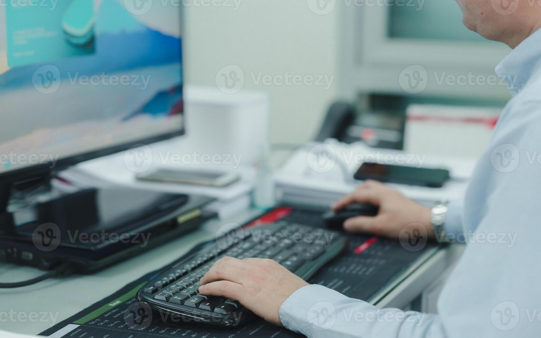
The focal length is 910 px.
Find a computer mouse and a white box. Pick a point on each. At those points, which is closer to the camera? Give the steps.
Computer mouse: at (348, 214), depth ~ 150.4 cm
White box: at (226, 121), depth ~ 179.8 cm
Compare the depths: 150.4 < 179.8
Closer: computer mouse
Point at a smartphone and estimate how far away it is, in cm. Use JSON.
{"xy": [191, 177], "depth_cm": 164.3}
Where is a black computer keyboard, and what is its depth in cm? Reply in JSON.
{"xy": [239, 245], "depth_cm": 135.1}
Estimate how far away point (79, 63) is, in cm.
139.5
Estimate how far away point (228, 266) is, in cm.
120.4
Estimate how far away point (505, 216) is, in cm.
106.2
